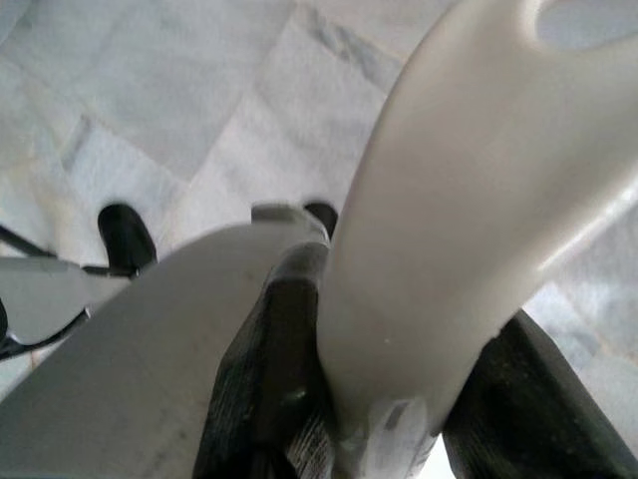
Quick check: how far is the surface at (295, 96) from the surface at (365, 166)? 57.0 centimeters
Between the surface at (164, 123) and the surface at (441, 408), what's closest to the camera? the surface at (441, 408)
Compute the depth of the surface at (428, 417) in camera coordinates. 6.3 centimeters
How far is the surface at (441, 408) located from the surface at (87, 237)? 73.1 centimeters
